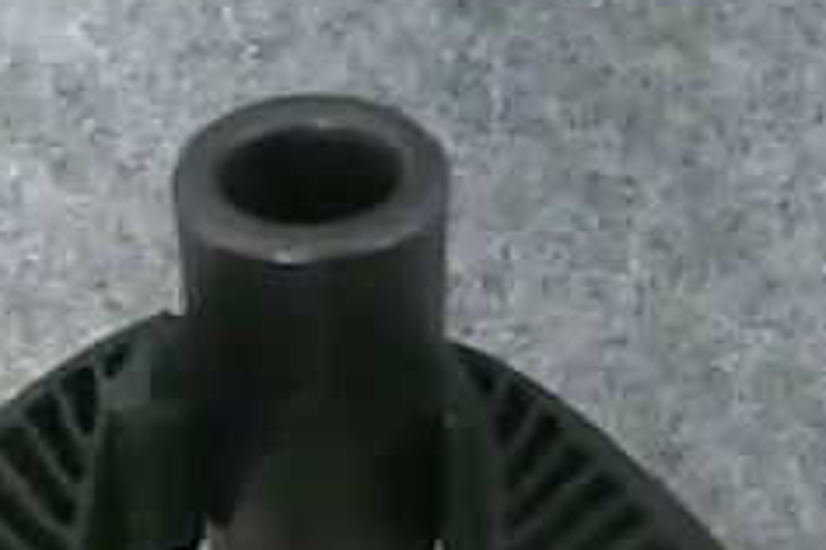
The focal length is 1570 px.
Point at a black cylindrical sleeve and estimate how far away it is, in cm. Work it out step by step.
Pixel: (309, 296)
Endpoints: (190, 357), (442, 357)
Apparent span = 442 - 190 = 252 px
Real span ≈ 1.9 cm
Distance from the camera = focal length · real span / apparent span = 1570 · 1.9 / 252 = 11.8 cm
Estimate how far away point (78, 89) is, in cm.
22.1
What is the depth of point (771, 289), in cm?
20.9
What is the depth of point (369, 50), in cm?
21.8
